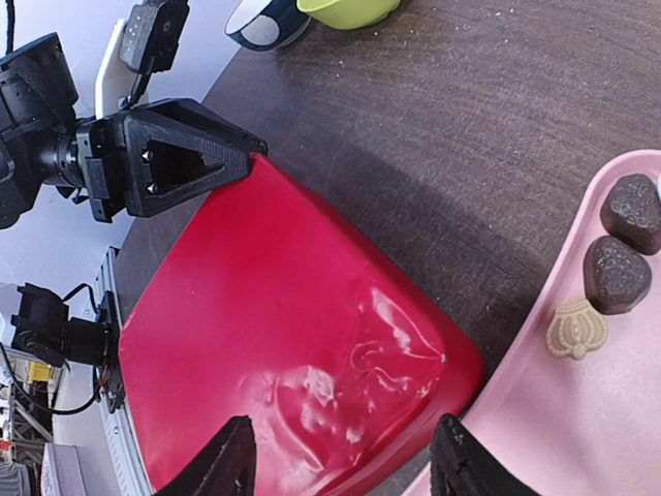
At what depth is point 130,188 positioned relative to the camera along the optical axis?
0.19 m

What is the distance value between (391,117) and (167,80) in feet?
1.45

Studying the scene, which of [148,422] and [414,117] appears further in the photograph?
[414,117]

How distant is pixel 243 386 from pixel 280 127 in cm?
24.2

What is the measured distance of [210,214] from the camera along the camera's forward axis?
205 millimetres

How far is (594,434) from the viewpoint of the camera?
0.326 ft

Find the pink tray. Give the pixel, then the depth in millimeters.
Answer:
(609, 424), 97 millimeters

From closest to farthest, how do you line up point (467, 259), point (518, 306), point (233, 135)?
point (518, 306)
point (467, 259)
point (233, 135)

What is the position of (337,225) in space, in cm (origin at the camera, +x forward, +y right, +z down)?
(14.5, 0.1, -0.8)

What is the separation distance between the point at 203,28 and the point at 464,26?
1.460ft

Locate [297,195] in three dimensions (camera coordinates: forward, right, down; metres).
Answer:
(0.160, -0.017, -0.023)

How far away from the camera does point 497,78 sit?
0.599ft

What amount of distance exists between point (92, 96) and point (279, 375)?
546mm

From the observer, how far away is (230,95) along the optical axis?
16.32 inches

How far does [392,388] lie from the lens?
10.0cm

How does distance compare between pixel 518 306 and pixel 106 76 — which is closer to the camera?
pixel 518 306

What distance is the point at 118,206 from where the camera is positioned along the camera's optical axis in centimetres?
19.8

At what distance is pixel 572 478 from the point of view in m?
0.10
